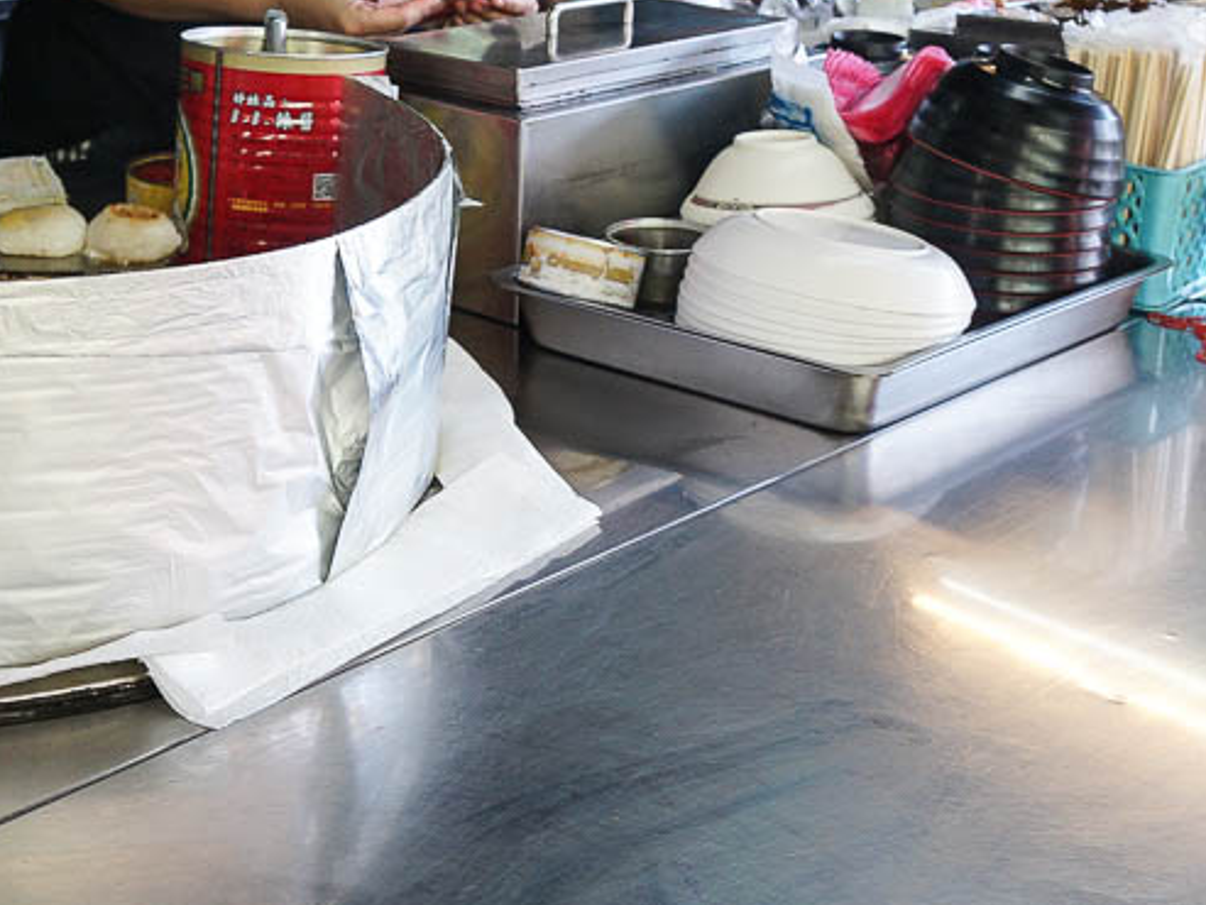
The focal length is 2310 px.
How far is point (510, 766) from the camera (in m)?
1.207
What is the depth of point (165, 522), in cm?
126.7
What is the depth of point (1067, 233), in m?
1.804
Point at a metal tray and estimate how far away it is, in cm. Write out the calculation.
Position in the image: (810, 377)
Edges: (541, 343), (1128, 314)
Span in pixels = sqrt((1128 - 541)^2 + (343 - 314)^2) = 588 px
Physical span: about 43.8 cm
Depth = focal length * physical span / span in pixels = 2310 * 43.8 / 588 = 172.1 cm
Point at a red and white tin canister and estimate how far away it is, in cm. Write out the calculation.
Position in the image: (262, 135)
Edges: (223, 258), (294, 37)
Span in pixels = sqrt((294 - 223)^2 + (258 - 37)^2) = 232 px
Physical span: about 16.2 cm
Depth = focal length * physical span / span in pixels = 2310 * 16.2 / 232 = 161.3 cm
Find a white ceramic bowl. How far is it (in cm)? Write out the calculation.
Position in the image: (820, 316)
Edges: (678, 302), (967, 331)
Span in pixels = sqrt((967 - 678)^2 + (331 - 302)^2) = 290 px
Physical span: about 21.0 cm
Depth = focal length * physical span / span in pixels = 2310 * 21.0 / 290 = 167.3 cm
